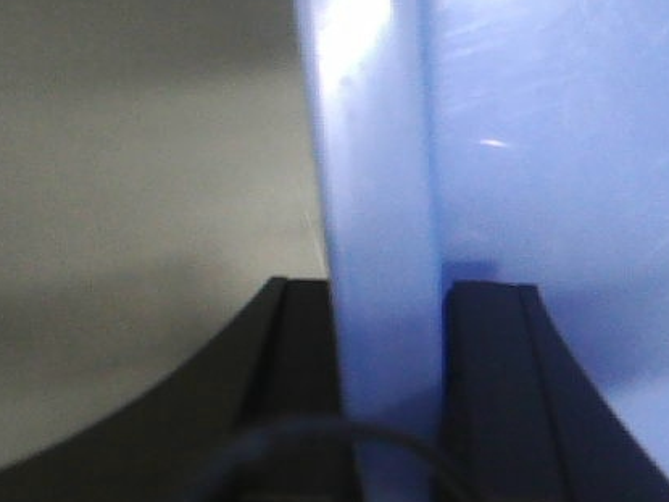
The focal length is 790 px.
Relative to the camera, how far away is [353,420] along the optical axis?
0.296 ft

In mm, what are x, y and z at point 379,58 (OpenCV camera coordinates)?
(5, -20, 79)

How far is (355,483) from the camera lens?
0.283 feet

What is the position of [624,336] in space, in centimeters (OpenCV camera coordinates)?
(4.7, 1.4, 12.9)

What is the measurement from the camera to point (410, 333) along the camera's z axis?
9.2cm

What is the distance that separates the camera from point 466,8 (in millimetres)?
110

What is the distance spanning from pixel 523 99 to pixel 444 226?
0.02 meters

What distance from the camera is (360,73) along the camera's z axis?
0.263 ft

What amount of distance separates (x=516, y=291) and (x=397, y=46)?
0.04 m

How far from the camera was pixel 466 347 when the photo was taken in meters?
0.09

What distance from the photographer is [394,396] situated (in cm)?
9.3

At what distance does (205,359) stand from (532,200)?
0.184 ft

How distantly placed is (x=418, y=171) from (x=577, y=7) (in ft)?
0.15

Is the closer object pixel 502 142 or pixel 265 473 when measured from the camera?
pixel 265 473

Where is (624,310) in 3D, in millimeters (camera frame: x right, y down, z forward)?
(47, 10, 127)

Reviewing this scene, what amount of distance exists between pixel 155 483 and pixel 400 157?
40mm

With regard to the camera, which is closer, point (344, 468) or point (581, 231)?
point (344, 468)

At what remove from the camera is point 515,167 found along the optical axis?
0.381 feet

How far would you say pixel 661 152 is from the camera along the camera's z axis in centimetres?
11.6

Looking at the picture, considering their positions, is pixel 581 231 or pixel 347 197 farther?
pixel 581 231

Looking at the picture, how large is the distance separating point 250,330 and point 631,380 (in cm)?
7.2
